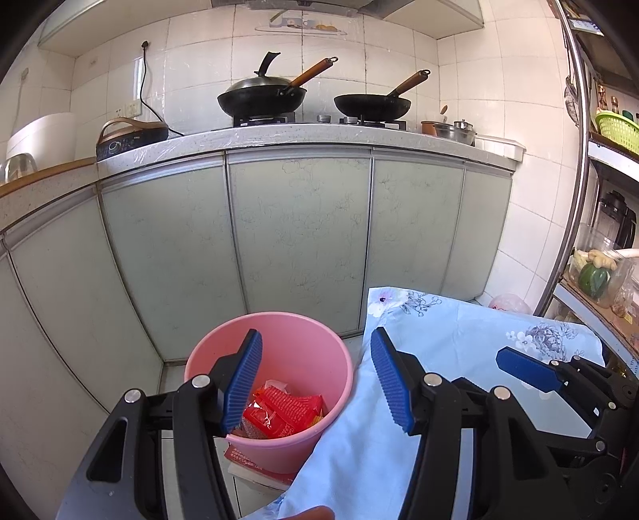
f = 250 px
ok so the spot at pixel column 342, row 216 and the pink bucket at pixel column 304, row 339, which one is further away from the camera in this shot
The spot at pixel column 342, row 216

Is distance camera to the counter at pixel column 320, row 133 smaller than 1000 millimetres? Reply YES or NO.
YES

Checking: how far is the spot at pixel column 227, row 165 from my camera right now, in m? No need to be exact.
0.53 metres

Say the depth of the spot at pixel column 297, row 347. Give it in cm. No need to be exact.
40 centimetres

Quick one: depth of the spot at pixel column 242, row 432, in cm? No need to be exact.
32 centimetres

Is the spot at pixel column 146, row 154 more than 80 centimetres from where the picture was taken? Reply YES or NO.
NO

